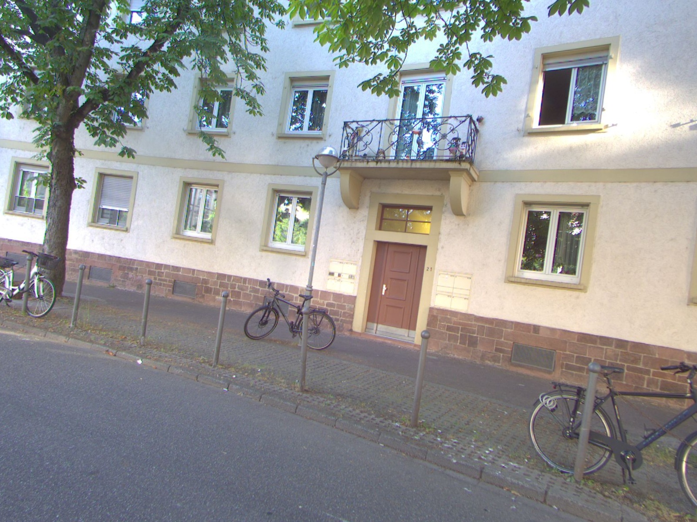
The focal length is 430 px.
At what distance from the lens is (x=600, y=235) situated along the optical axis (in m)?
8.31

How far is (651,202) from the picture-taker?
7944 mm

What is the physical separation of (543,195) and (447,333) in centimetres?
338

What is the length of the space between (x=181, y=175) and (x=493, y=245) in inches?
354

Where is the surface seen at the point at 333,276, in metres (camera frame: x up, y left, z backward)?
(-0.38, 0.40, -10.86)

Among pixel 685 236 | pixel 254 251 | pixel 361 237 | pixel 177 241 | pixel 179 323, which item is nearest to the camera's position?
pixel 685 236

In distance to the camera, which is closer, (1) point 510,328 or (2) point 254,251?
(1) point 510,328

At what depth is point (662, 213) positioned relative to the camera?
7.85m

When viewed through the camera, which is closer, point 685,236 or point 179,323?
point 685,236

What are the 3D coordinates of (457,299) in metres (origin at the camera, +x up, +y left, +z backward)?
(-0.82, -2.38, -9.49)

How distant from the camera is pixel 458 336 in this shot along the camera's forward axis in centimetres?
934

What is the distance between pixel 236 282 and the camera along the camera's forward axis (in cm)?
1178

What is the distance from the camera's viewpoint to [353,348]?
8.79m

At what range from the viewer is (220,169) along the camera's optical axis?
486 inches

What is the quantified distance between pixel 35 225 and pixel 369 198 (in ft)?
35.6

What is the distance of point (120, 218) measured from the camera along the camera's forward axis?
1326 cm

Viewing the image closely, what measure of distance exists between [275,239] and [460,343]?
5.81m

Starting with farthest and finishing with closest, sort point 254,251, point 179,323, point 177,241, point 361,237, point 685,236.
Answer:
point 177,241, point 254,251, point 361,237, point 179,323, point 685,236

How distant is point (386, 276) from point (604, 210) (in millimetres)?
4706

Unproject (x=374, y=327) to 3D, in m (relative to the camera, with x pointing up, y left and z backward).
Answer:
(-1.58, -0.63, -10.54)

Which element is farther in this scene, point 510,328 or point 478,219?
point 478,219

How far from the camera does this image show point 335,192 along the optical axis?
11.1 meters

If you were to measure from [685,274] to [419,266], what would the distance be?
16.1 ft
